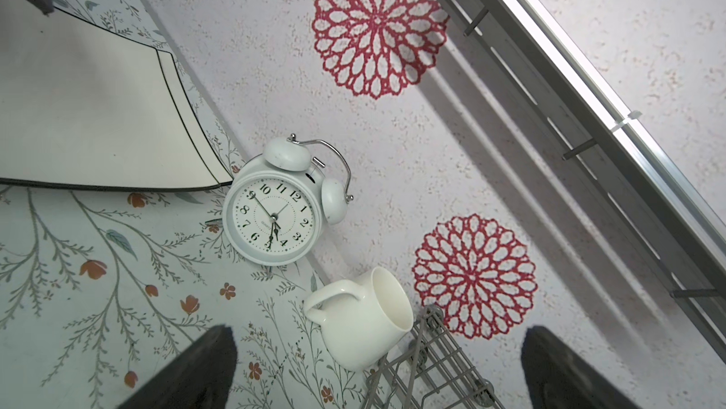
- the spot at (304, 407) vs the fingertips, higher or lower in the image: Lower.
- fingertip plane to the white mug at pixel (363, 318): 17.6 centimeters.
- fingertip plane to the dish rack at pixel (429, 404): 19.4 centimeters.
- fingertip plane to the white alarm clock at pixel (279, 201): 21.3 centimeters.
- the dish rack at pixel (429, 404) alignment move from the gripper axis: Right 7.1 centimeters and down 39.3 centimeters.
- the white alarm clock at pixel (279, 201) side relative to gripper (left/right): Left.
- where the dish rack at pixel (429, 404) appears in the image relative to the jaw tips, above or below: Below.
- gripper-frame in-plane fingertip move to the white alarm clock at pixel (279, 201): Left 10.9 centimeters and down 8.2 centimeters.
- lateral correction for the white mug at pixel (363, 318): Left.
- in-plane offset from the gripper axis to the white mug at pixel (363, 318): Left 2.0 centimeters and down 20.2 centimeters.
